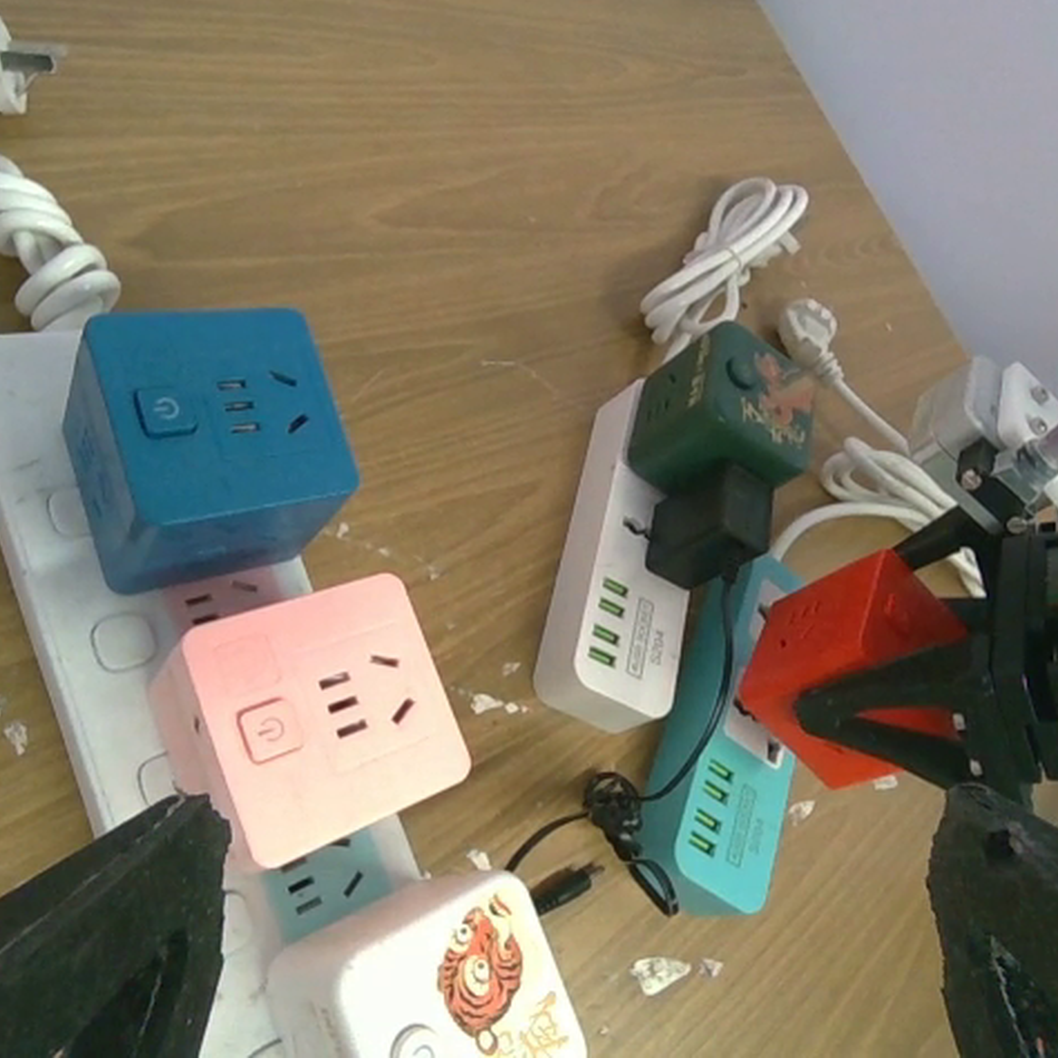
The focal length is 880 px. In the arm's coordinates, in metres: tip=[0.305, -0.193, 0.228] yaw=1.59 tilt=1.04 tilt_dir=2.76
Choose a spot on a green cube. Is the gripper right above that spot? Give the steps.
Green cube: pixel (731, 400)
Spot straight below the gripper: (177, 931)
Error right in the picture ~ 0.154 m
Error up in the picture ~ 0.190 m
Picture right, in the arm's axes = (cos(yaw), sin(yaw)) = (cos(1.59), sin(1.59)) = (-0.019, 1.000)
Picture up, in the arm's axes = (-sin(yaw), cos(yaw)) = (-1.000, -0.019)
Move = error right * picture right + error up * picture up = 0.154 * (-0.019, 1.000) + 0.190 * (-1.000, -0.019) = (-0.193, 0.150) m
Goal = tip + move = (0.305, -0.193) + (-0.193, 0.150) = (0.112, -0.043) m
Length of the move = sqrt((-0.193)**2 + 0.150**2) = 0.244 m
Lined up (within 0.02 m)? 0.244 >= 0.02, so no
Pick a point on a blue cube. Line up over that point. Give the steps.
Blue cube: pixel (208, 449)
Spot straight below the gripper: (177, 931)
Error right in the picture ~ -0.030 m (as if seen from straight overhead; perspective puts the point's pixel right of the landing spot)
Error up in the picture ~ 0.109 m
Picture right, in the arm's axes = (cos(yaw), sin(yaw)) = (cos(1.59), sin(1.59)) = (-0.019, 1.000)
Picture up, in the arm's axes = (-sin(yaw), cos(yaw)) = (-1.000, -0.019)
Move = error right * picture right + error up * picture up = -0.030 * (-0.019, 1.000) + 0.109 * (-1.000, -0.019) = (-0.108, -0.032) m
Goal = tip + move = (0.305, -0.193) + (-0.108, -0.032) = (0.197, -0.225) m
Length of the move = sqrt((-0.108)**2 + (-0.032)**2) = 0.113 m
Lined up before the move (within 0.02 m)? 0.113 >= 0.02, so no
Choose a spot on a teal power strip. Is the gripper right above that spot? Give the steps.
Teal power strip: pixel (715, 829)
Spot straight below the gripper: (177, 931)
Error right in the picture ~ 0.186 m
Error up in the picture ~ 0.039 m
Picture right, in the arm's axes = (cos(yaw), sin(yaw)) = (cos(1.59), sin(1.59)) = (-0.019, 1.000)
Picture up, in the arm's axes = (-sin(yaw), cos(yaw)) = (-1.000, -0.019)
Move = error right * picture right + error up * picture up = 0.186 * (-0.019, 1.000) + 0.039 * (-1.000, -0.019) = (-0.043, 0.185) m
Goal = tip + move = (0.305, -0.193) + (-0.043, 0.185) = (0.262, -0.008) m
Length of the move = sqrt((-0.043)**2 + 0.185**2) = 0.190 m
Lined up (within 0.02 m)? 0.190 >= 0.02, so no
